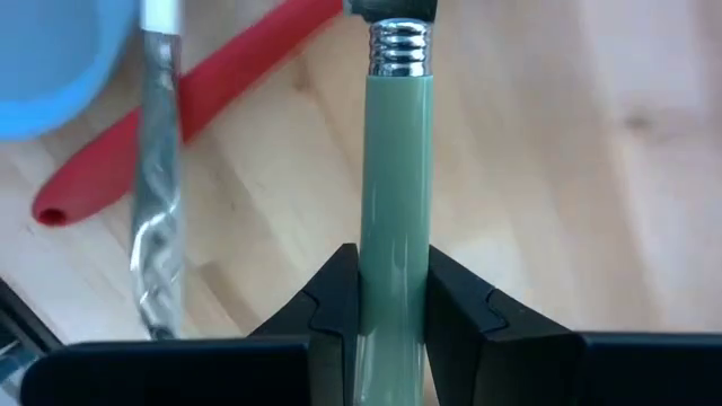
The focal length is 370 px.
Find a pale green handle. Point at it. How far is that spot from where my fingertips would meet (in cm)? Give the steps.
Where the fingertips would meet: pixel (394, 264), depth: about 10.9 cm
Pale green handle: pixel (399, 96), depth: about 8.0 cm
Forward = object depth - fingertip depth = 8.0 - 10.9 = -2.9 cm
Right of the fingertips: about -0.2 cm
Down from the fingertips: about -4.1 cm
Total distance = sqrt(forward^2 + right^2 + down^2) = sqrt((-2.9)^2 + (-0.2)^2 + (-4.1)^2) = 5.0 cm
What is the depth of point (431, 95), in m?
0.08
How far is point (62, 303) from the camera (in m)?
0.18
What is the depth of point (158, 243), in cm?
11.9
